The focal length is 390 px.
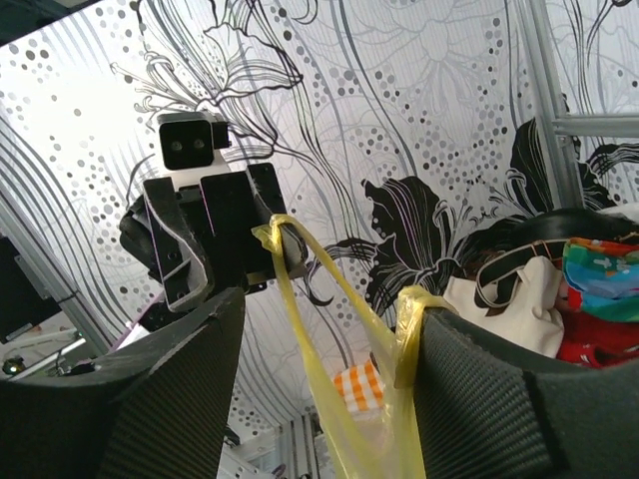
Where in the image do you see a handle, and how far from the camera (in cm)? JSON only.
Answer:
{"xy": [408, 304], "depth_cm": 13.0}

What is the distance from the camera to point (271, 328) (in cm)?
88.2

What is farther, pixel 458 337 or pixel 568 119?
pixel 568 119

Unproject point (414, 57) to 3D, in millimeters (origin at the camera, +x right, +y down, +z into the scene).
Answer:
(180, -359, 737)

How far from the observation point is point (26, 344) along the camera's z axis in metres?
1.265

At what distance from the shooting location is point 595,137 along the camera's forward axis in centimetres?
72.8

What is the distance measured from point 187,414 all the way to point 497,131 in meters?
0.873

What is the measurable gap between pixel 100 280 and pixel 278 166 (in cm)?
43.2

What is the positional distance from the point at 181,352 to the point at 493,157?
0.871m

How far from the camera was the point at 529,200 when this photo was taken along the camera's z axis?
0.874 m

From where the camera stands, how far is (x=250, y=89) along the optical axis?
716mm

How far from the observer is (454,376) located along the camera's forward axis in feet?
0.286

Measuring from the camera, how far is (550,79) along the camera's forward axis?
0.757 metres

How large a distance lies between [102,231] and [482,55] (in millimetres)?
822

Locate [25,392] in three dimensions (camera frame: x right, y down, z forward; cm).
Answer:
(-3.4, 1.7, 4.4)

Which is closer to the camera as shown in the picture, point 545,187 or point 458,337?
point 458,337

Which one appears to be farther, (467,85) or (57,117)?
(467,85)

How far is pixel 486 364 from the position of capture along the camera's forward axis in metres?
0.075
